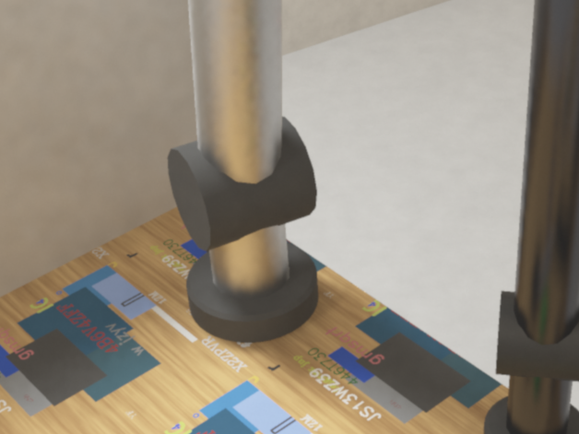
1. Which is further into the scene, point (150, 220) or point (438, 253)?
Point (438, 253)
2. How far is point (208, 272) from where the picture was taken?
115.2 cm
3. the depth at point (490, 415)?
97.4 cm
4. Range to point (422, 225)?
279.7 cm
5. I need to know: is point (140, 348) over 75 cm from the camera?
Yes
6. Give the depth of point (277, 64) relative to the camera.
96.8 cm
